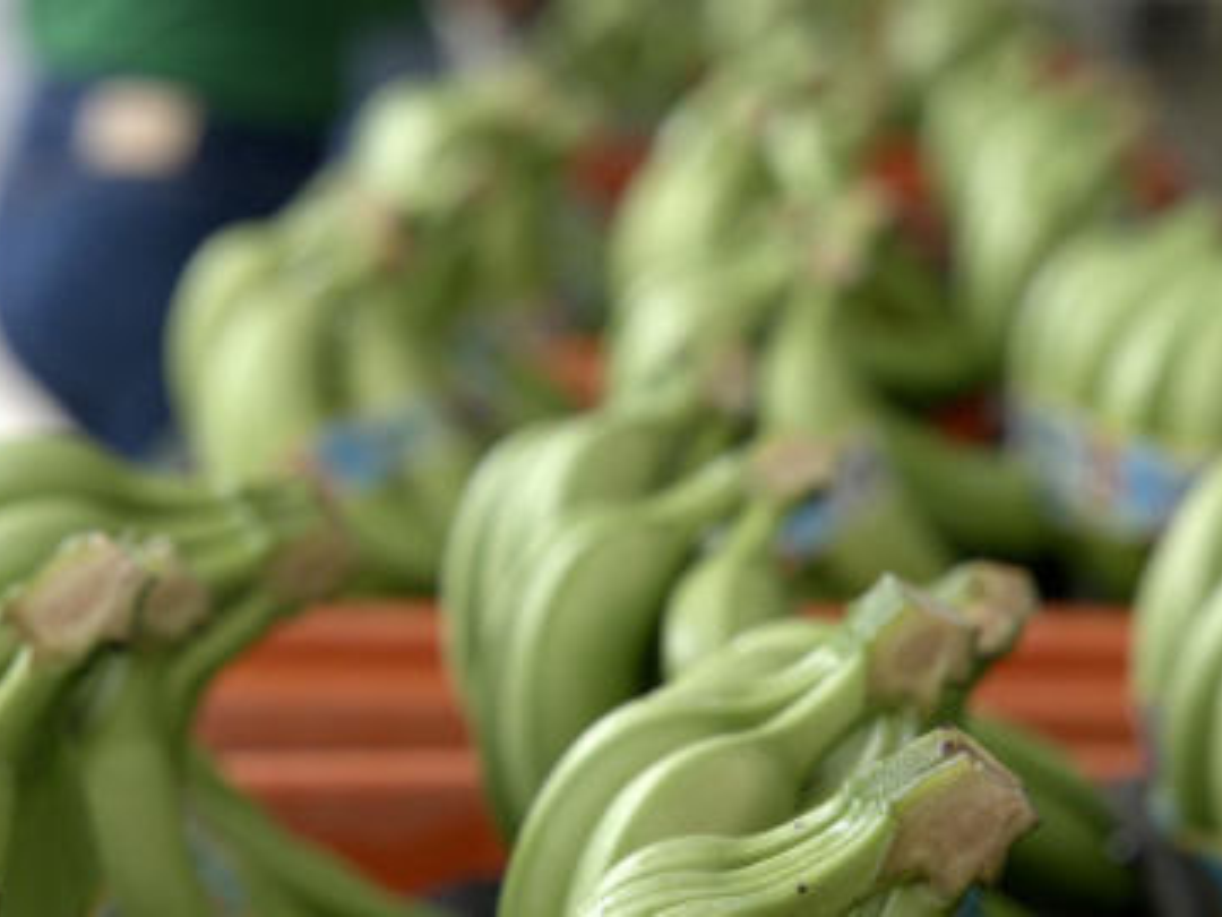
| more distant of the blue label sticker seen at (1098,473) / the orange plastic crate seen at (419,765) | The blue label sticker. |
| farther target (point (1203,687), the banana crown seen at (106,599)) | Point (1203,687). |
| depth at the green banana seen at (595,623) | 1.06 m. |
